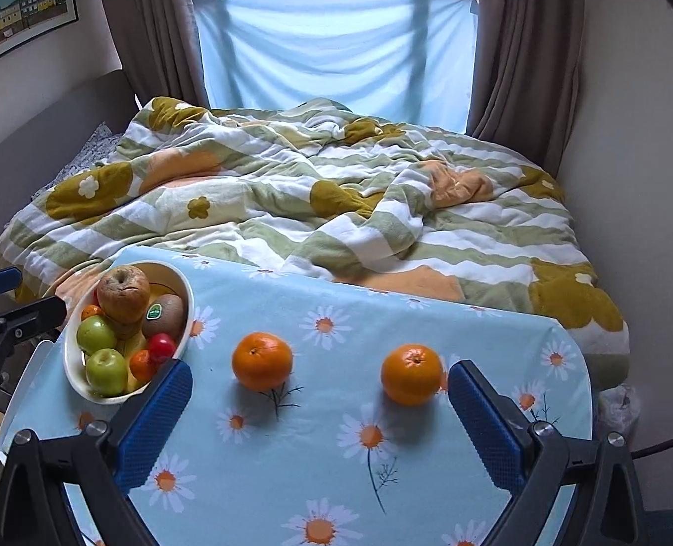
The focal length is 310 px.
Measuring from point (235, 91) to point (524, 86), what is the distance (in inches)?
54.47

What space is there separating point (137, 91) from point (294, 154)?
114.3cm

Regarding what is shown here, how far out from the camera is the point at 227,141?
2.709ft

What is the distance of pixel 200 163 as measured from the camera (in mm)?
818

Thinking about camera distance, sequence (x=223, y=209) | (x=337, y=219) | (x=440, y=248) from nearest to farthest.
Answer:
1. (x=337, y=219)
2. (x=440, y=248)
3. (x=223, y=209)

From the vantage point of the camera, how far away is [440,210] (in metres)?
0.77

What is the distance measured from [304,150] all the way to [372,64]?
0.64 m

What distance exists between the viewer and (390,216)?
2.092 feet

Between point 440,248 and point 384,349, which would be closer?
point 384,349

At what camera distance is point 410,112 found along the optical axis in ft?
4.20

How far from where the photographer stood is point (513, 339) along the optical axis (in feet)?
1.03

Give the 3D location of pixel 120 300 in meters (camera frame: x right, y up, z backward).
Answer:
(-0.241, -0.030, -0.279)

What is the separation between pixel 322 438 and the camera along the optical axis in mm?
252

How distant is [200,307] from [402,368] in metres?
0.25

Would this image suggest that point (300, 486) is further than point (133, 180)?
No

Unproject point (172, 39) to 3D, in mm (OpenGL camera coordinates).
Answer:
(-733, 1091, -948)

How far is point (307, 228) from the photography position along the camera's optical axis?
2.341ft

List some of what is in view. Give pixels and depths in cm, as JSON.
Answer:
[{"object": "kiwi", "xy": [162, 316], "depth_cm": 28.9}, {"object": "bowl", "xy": [72, 375], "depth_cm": 24.0}, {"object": "bed", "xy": [316, 215], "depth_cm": 72.9}]
